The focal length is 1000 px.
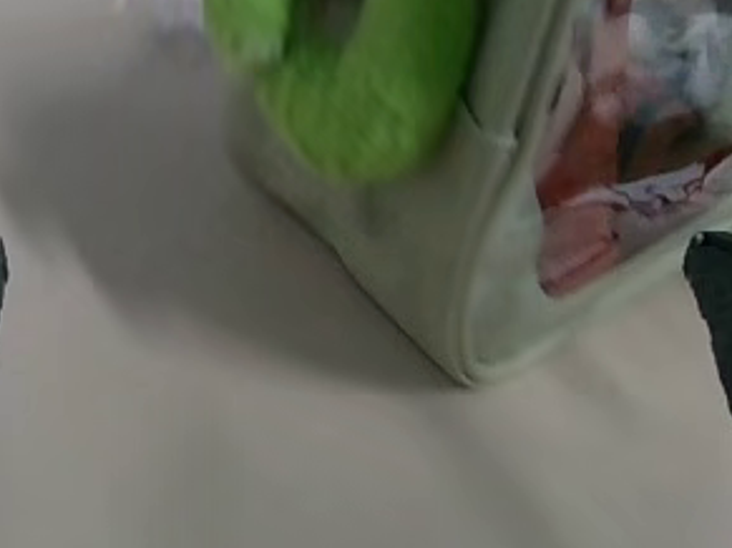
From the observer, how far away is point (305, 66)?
0.203 m

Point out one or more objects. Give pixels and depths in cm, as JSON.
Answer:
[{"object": "green plush keychain", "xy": [396, 81], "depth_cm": 19.1}]

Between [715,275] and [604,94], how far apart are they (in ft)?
0.362

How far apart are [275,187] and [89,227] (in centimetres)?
5.3

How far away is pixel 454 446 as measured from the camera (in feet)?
0.706

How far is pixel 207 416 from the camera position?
0.657 ft

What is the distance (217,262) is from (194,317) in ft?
0.073

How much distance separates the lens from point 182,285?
0.758ft

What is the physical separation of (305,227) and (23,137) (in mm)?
80

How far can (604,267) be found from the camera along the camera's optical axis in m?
0.251

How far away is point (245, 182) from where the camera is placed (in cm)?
27.2

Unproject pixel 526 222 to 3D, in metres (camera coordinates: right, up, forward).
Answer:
(0.033, 0.011, 0.214)

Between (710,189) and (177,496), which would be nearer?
(177,496)

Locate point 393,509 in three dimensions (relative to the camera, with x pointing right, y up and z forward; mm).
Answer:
(5, -45, 195)

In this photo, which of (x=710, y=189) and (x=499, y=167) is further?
(x=710, y=189)

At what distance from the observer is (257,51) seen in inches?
7.95

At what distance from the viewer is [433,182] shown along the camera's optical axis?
0.702 ft
